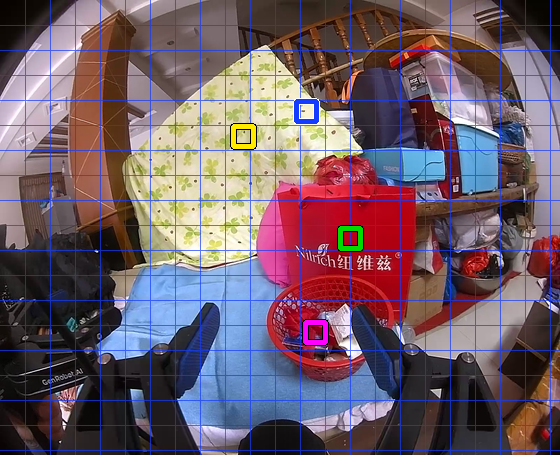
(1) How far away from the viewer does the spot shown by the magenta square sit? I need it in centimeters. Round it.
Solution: 39 cm
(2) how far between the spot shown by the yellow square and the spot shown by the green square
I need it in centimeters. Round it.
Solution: 107 cm
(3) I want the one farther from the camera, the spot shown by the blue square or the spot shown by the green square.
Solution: the spot shown by the blue square
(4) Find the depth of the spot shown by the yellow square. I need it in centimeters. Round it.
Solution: 120 cm
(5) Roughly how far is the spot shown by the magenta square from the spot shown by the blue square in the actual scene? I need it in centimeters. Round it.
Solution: 97 cm
